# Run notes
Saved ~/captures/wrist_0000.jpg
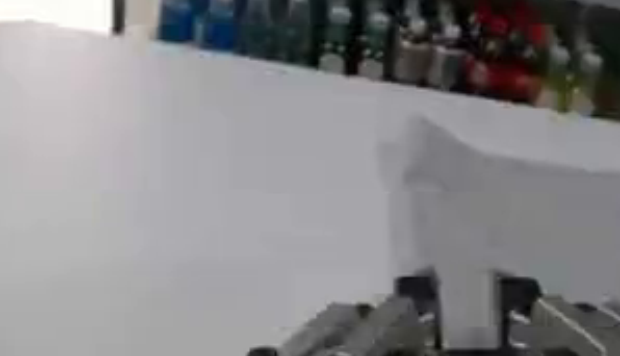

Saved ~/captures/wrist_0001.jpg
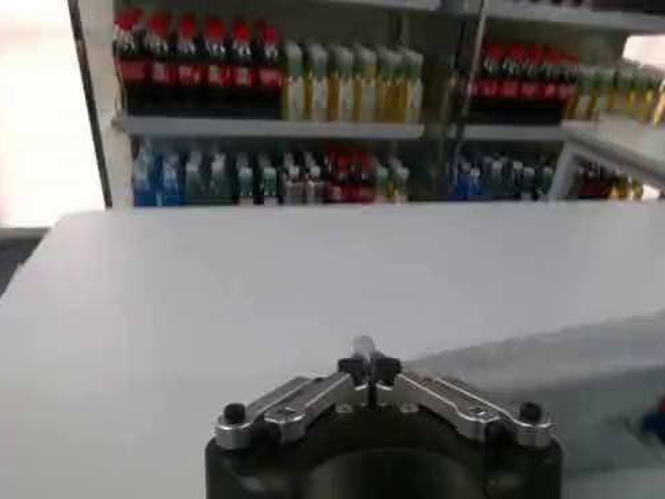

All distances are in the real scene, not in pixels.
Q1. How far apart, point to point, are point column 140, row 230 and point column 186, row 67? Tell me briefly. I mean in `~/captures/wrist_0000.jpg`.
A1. 18.3 cm

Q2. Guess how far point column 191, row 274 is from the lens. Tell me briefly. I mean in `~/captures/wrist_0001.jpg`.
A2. Close to 46.3 cm.

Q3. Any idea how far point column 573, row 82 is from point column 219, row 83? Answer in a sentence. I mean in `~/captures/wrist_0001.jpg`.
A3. That's roughly 114.4 cm.

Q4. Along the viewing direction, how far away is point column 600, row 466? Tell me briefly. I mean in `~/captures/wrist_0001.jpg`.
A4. Depth: 29.1 cm.

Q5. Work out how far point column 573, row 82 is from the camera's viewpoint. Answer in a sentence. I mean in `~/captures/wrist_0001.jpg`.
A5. It's about 147.4 cm away.

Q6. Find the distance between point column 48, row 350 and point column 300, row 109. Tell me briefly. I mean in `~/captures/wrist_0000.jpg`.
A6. Just about 23.9 cm.

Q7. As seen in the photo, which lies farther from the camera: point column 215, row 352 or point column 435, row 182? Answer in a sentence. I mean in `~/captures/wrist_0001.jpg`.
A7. My answer is point column 435, row 182.

